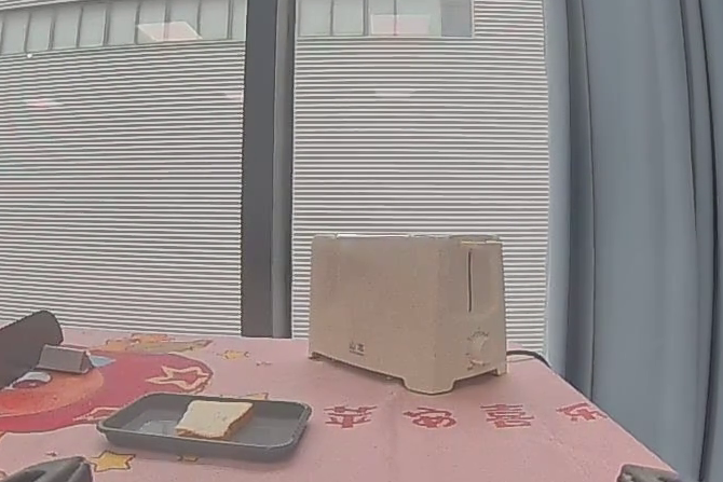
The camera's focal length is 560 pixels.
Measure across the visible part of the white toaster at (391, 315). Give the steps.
Physical size ≈ 23.7 cm
Opposite edges: (310, 315), (505, 315)
Size in pixels = 505 − 310 = 195 px
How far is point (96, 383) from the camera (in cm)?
55.3
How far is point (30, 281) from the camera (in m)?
1.251
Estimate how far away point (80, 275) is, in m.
1.238
